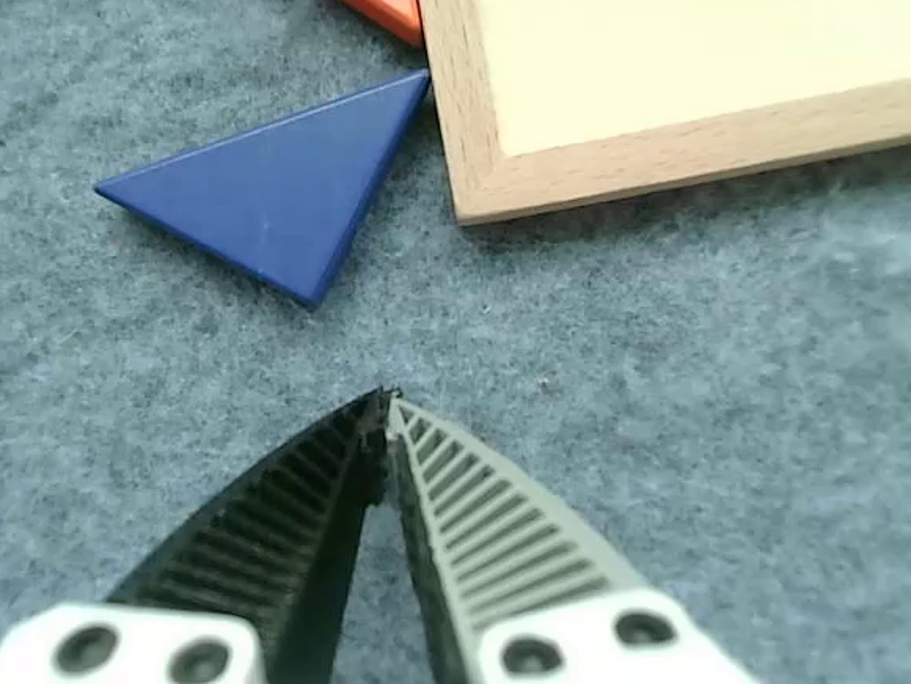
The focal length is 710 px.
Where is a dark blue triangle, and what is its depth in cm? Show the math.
Position in the image: (274, 197)
Edge pixels: (261, 127), (320, 300)
Span in the image = √((320 - 261)² + (300 - 127)²) = 183 px
True span ≈ 3.3 cm
Depth = focal length · true span / span in the image = 710 · 3.3 / 183 = 12.8 cm
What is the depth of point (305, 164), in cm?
12.8
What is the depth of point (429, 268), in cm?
13.5
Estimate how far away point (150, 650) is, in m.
0.070
